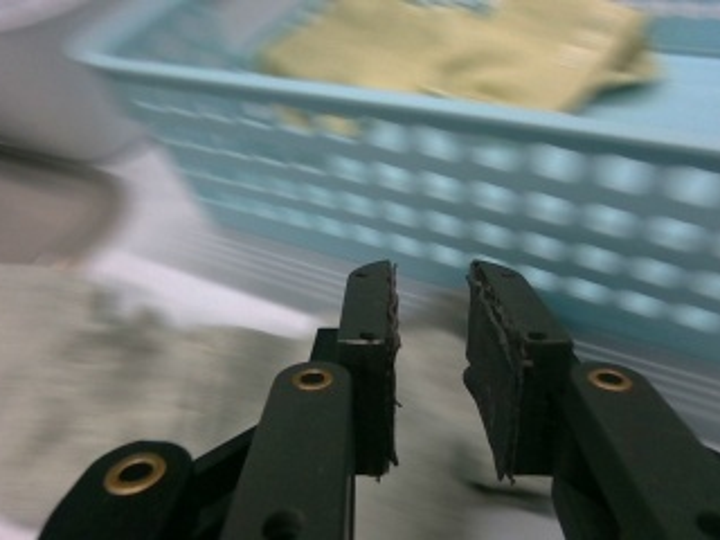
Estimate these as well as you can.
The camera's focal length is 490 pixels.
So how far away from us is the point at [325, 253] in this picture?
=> It's 19.8 cm away.
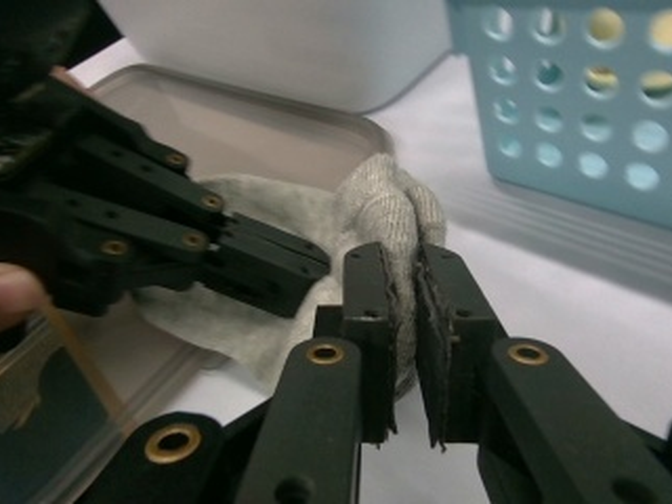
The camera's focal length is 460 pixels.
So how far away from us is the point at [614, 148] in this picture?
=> It's 13.5 cm away.
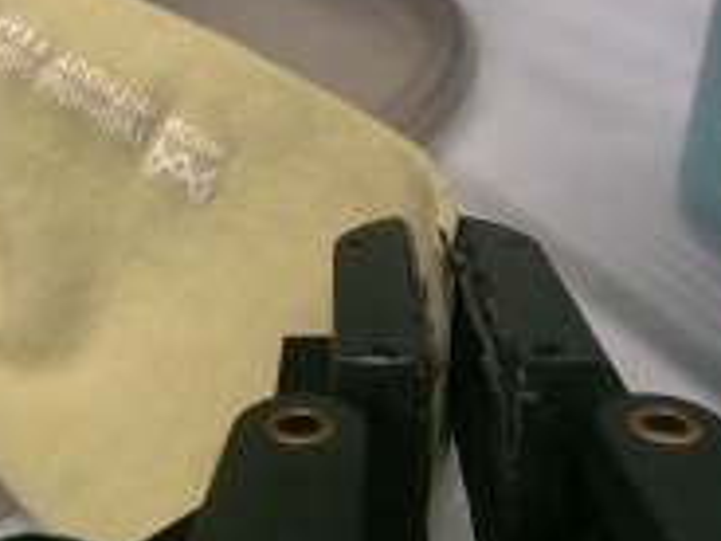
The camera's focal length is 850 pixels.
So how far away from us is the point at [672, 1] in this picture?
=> It's 18.6 cm away.
